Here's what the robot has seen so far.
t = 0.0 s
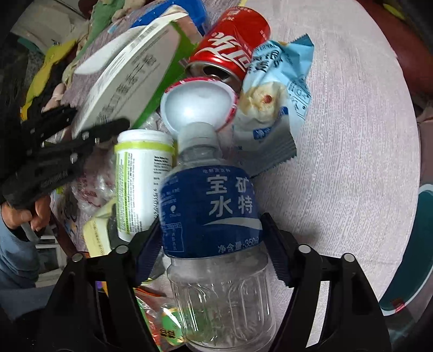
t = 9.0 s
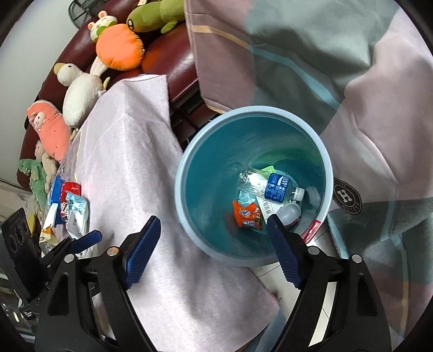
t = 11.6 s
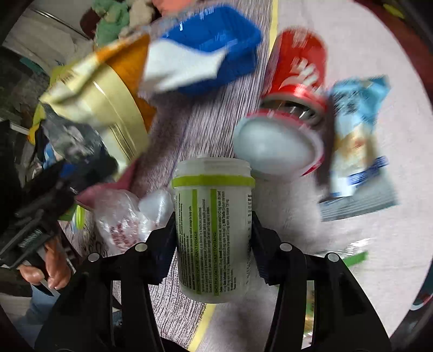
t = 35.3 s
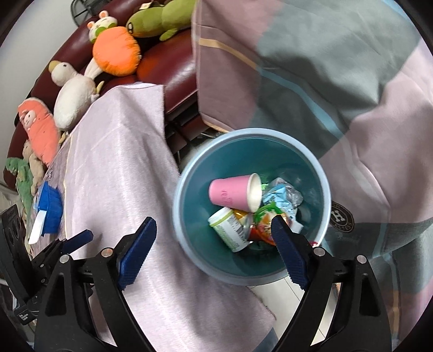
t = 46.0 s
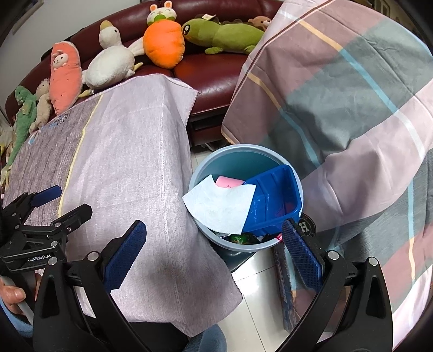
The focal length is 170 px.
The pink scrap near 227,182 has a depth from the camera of 400 millimeters.
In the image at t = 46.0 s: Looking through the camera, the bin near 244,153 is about 383 millimeters away.
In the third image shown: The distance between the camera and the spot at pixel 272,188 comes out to 136 millimeters.
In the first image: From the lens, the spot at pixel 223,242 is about 78 millimeters away.
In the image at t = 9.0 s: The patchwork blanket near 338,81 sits 115 millimeters from the camera.
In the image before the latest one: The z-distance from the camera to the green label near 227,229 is 304 millimeters.
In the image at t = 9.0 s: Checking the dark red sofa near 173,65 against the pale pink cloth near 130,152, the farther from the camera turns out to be the dark red sofa.
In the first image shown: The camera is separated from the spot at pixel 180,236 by 82 millimeters.
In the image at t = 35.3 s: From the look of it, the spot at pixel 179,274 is 182 millimeters from the camera.
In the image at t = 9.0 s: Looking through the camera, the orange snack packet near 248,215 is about 398 millimeters away.
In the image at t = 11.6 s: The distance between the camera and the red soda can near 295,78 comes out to 91 millimeters.
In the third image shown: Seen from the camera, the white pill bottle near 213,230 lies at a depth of 89 millimeters.
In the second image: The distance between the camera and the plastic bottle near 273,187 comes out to 343 millimeters.
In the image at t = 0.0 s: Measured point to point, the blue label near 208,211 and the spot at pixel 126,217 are 71 millimeters apart.
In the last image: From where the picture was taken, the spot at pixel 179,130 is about 431 millimeters away.
